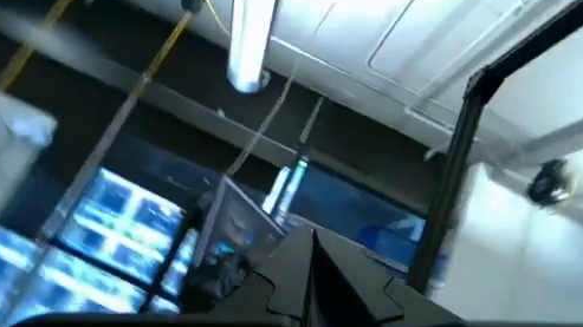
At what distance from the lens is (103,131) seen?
266.6 cm

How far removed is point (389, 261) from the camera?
8.308ft

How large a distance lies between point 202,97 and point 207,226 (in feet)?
6.192

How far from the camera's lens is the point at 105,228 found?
256.7 centimetres

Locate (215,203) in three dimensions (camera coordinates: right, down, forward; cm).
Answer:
(-22.5, 11.9, 111.6)

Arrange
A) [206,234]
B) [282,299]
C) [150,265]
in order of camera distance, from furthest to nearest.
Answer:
[150,265] > [206,234] > [282,299]

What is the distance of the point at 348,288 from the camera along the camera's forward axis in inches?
2.75

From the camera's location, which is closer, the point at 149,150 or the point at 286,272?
the point at 286,272

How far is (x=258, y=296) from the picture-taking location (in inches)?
2.54

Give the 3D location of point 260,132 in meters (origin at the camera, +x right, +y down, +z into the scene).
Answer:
(-0.229, -0.222, 2.801)

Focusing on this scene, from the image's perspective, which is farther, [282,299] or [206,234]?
[206,234]

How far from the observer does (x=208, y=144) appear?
276.7cm

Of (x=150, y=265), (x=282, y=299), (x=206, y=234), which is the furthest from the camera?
(x=150, y=265)

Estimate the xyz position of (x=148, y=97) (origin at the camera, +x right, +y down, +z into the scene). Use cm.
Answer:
(-104.1, -47.9, 274.9)

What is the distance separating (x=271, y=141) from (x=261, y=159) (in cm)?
15.4

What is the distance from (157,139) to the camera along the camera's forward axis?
8.925 feet

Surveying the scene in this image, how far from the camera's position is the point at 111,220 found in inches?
101.90

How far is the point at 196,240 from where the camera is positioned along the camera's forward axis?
3.710 feet

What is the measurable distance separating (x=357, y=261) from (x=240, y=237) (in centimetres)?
114.3

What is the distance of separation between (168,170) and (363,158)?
1.421 metres

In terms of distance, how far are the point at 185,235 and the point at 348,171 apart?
181.6cm

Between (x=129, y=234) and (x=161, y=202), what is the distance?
30.6 cm

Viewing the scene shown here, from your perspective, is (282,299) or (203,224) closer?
(282,299)
